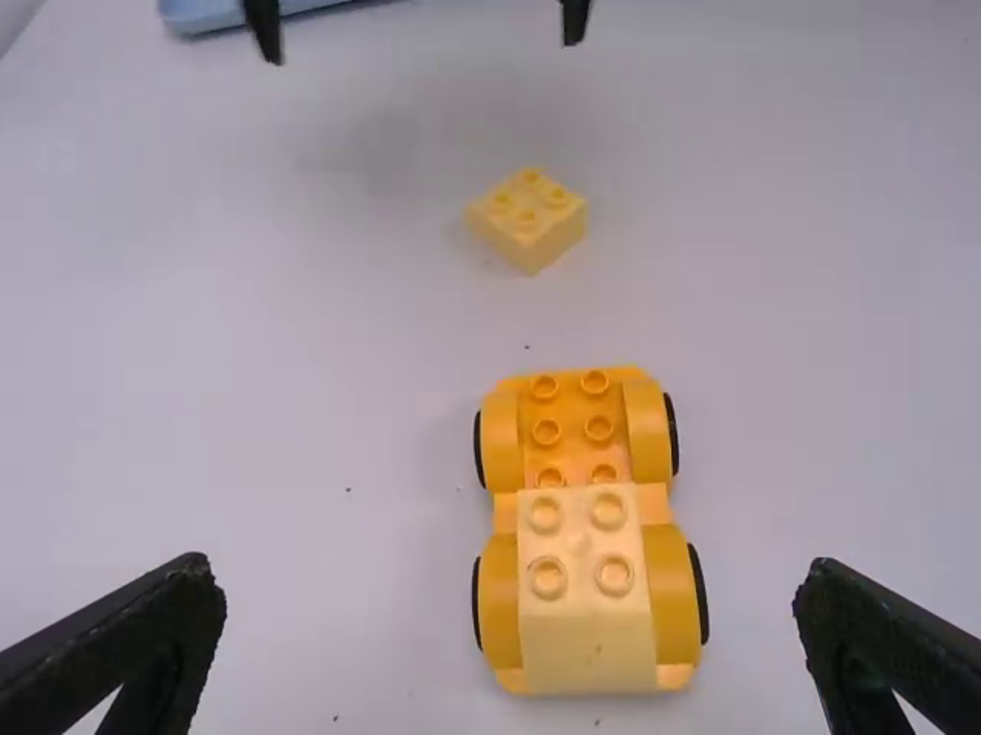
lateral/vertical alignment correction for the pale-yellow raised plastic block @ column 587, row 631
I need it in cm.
Right 2.0 centimetres and down 4.5 centimetres.

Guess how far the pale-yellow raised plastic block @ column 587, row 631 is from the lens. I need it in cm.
14.2 centimetres.

